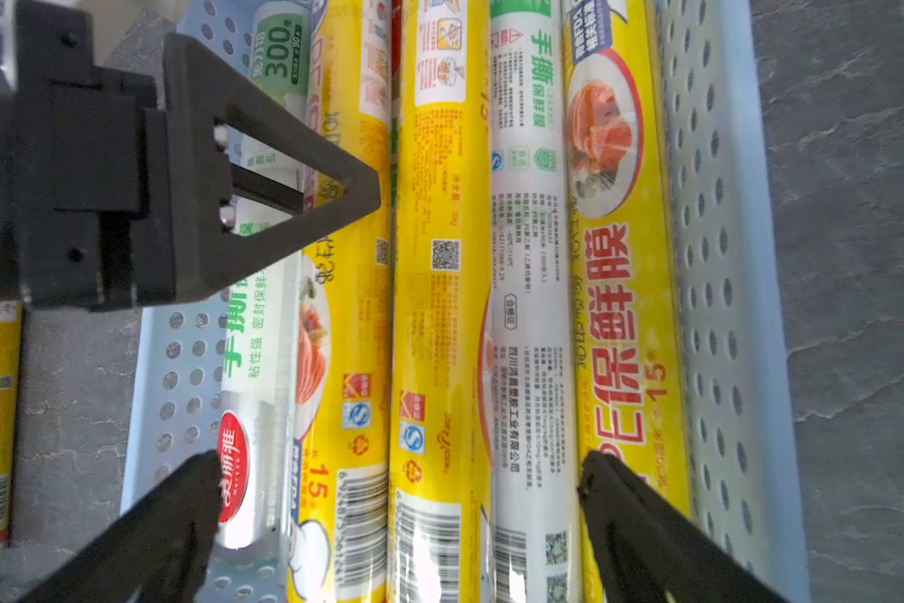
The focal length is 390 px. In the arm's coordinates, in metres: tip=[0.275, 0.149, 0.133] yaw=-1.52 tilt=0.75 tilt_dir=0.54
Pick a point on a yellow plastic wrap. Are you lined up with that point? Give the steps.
Yellow plastic wrap: pixel (443, 576)
Spot straight below the gripper: (448, 441)
Offset right in the image ≈ -0.003 m
Offset up in the image ≈ -0.040 m
Image right, in the arm's axes = (cos(yaw), sin(yaw)) = (cos(-1.52), sin(-1.52)) = (0.051, -0.999)
Image up, in the arm's axes = (-sin(yaw), cos(yaw)) = (0.999, 0.051)
Move = offset right × image right + offset up × image up = -0.003 × (0.051, -0.999) + (-0.040) × (0.999, 0.051) = (-0.040, 0.001) m
Target = tip + move = (0.275, 0.149) + (-0.040, 0.001) = (0.235, 0.150) m
Length of the move = √((-0.040)² + 0.001²) = 0.040 m
Lined up (within 0.02 m)? 0.040 ≥ 0.02, so no
